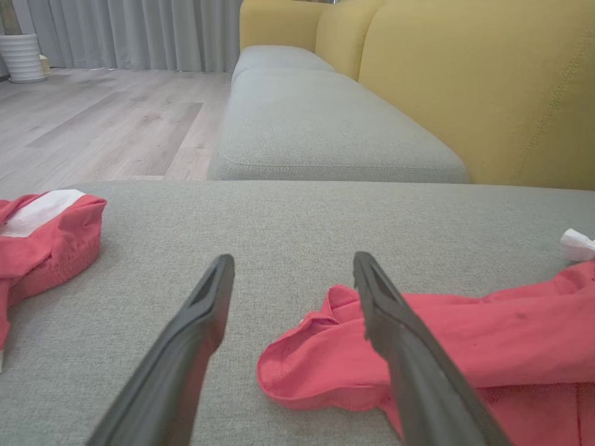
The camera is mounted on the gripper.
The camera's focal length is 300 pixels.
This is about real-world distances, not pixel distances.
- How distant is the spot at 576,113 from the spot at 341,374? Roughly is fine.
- 0.67 meters
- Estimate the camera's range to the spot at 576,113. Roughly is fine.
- 0.54 meters
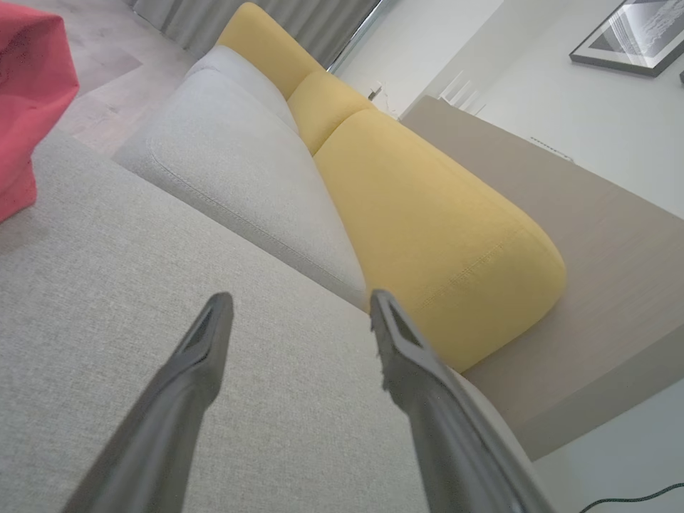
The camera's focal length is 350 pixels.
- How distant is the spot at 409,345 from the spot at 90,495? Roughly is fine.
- 0.07 meters
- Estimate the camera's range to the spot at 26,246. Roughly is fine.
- 0.20 meters
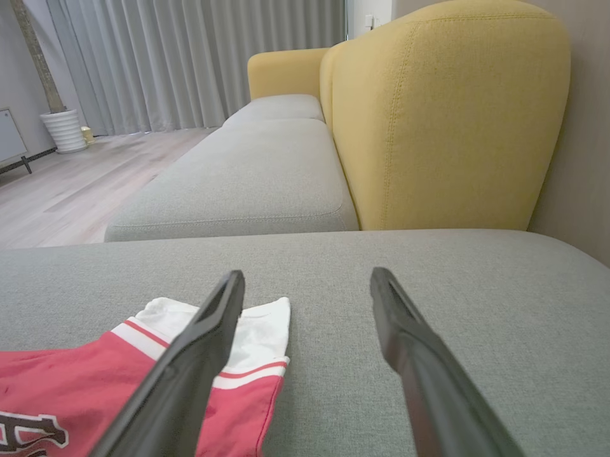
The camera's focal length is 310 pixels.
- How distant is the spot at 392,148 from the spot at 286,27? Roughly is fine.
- 3.41 meters
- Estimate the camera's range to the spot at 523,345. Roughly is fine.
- 0.27 meters
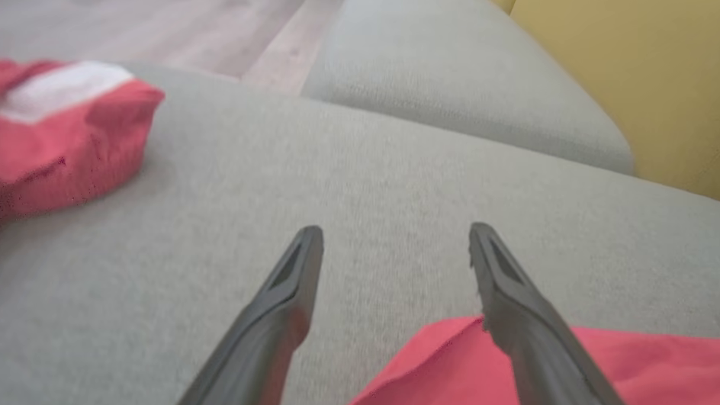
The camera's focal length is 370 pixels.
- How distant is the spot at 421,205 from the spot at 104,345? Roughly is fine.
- 0.19 meters
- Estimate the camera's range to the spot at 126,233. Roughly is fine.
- 0.21 meters
